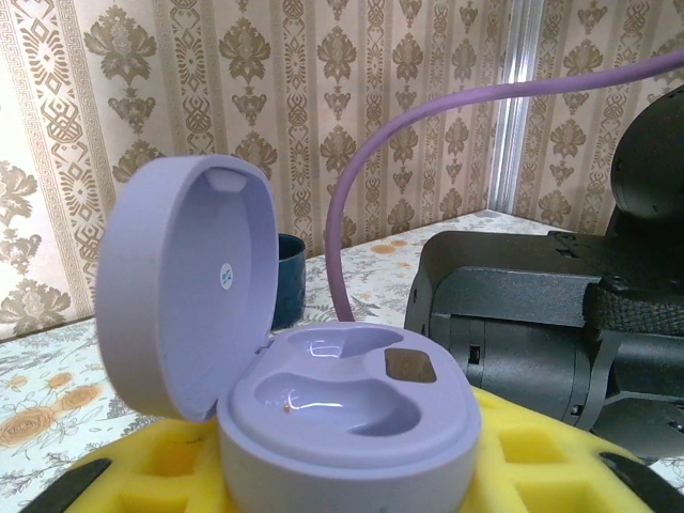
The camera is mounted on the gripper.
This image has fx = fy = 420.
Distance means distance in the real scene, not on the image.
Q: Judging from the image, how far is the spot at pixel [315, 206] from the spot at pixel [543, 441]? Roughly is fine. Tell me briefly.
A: Just about 0.60 m.
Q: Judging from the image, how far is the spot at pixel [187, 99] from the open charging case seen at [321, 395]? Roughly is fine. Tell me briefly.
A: Just about 0.51 m.
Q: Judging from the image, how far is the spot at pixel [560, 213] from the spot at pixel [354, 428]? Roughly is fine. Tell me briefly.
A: Just about 0.90 m.
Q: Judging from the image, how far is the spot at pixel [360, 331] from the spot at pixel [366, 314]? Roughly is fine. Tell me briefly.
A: Just about 0.41 m.
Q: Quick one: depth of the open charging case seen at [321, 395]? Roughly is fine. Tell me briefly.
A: Maybe 0.06 m.
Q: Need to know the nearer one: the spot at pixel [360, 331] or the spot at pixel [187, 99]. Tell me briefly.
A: The spot at pixel [360, 331] is nearer the lens.
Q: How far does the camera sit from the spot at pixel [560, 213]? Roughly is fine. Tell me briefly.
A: Roughly 0.84 m from the viewpoint.
